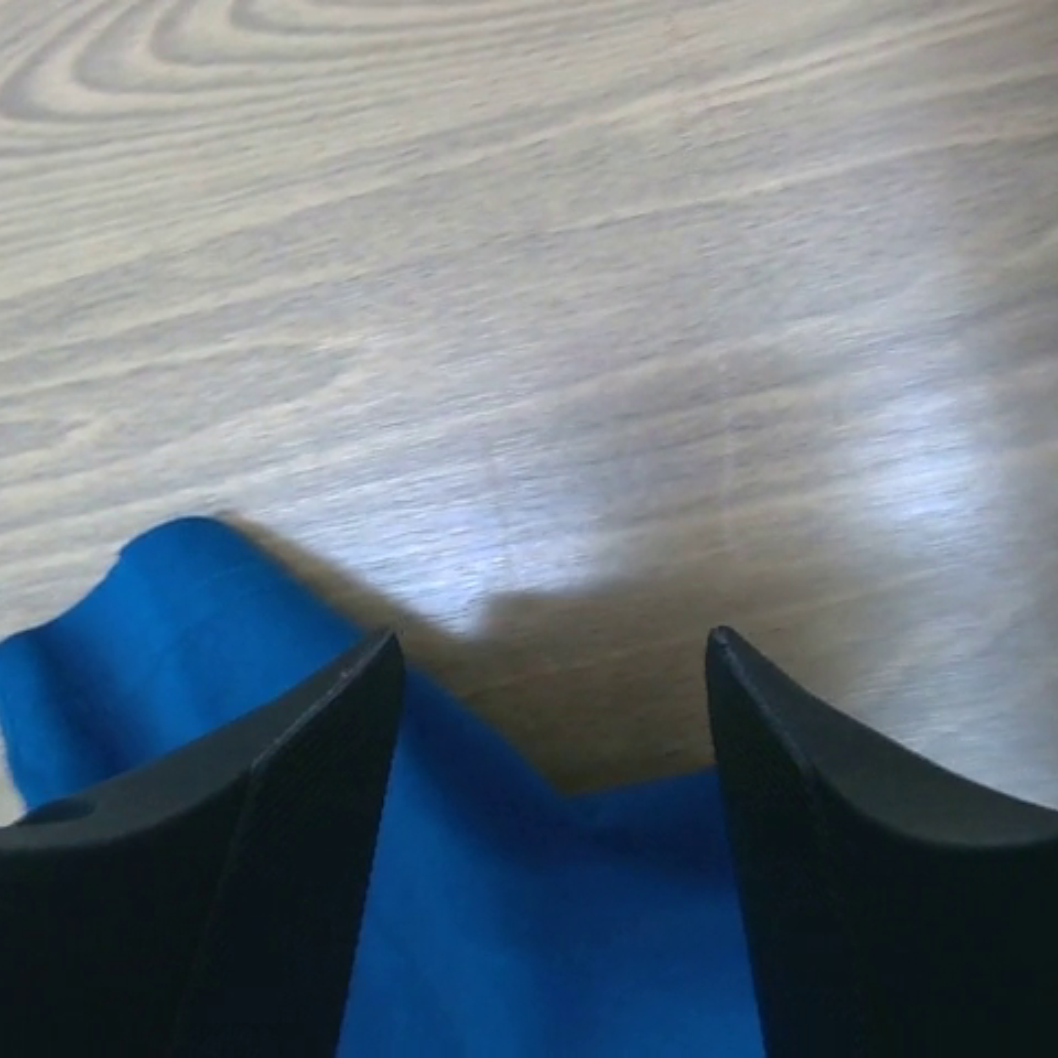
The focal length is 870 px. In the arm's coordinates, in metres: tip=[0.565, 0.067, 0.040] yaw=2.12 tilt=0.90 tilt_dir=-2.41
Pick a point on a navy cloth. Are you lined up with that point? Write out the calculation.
Navy cloth: at (541, 924)
Going straight down, the gripper lands at: (575, 634)
Error right in the image ≈ -0.005 m
Error up in the image ≈ -0.052 m
Image right, in the arm's axes = (cos(yaw), sin(yaw)) = (cos(2.12), sin(2.12)) = (-0.522, 0.853)
Image up, in the arm's axes = (-sin(yaw), cos(yaw)) = (-0.853, -0.522)
Move = error right · image right + error up · image up = -0.005 · (-0.522, 0.853) + (-0.052) · (-0.853, -0.522) = (0.047, 0.023) m
Target = tip + move = (0.565, 0.067) + (0.047, 0.023) = (0.612, 0.090) m
Distance to move = √(0.047² + 0.023²) = 0.052 m
Lined up (within 0.02 m)? 0.052 ≥ 0.02, so no
